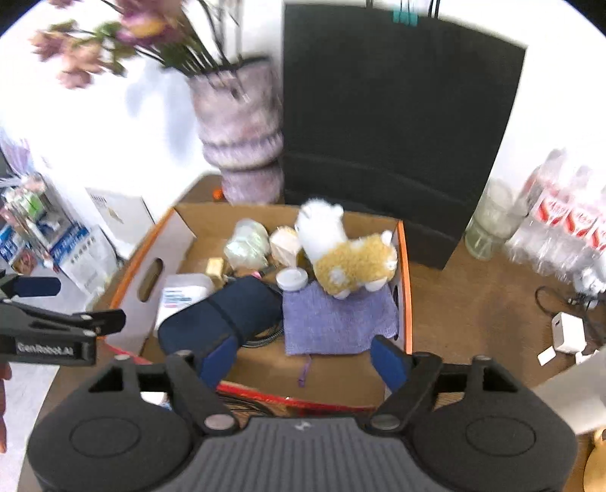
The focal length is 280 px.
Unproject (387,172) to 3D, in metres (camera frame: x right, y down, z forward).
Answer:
(0.098, -0.120, 0.310)

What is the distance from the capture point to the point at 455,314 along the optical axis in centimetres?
33.4

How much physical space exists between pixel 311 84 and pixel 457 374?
0.303 m

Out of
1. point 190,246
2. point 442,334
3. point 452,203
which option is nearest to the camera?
point 452,203

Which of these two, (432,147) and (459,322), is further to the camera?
(459,322)

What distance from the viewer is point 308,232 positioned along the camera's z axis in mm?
323

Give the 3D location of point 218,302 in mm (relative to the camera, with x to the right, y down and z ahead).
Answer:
(-91, 31, 288)

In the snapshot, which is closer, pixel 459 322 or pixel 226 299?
pixel 226 299

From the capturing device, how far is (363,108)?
0.261 meters

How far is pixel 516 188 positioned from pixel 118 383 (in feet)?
1.648

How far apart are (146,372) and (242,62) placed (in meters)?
0.358

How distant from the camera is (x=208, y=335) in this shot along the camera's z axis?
26.3 cm

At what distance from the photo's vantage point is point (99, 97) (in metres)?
0.477

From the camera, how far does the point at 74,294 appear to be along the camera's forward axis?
1223 millimetres

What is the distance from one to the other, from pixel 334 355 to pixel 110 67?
0.450m

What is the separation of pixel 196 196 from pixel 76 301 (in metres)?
1.329

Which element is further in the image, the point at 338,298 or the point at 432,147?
the point at 338,298

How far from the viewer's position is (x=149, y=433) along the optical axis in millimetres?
46

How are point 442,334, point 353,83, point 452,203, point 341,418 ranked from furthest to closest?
point 442,334 → point 452,203 → point 353,83 → point 341,418

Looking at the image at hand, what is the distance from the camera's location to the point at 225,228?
396mm

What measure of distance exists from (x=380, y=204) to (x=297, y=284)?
0.488ft

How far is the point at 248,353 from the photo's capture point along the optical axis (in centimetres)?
31.1

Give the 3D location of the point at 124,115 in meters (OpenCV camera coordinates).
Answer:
(-0.446, -0.389, 0.512)
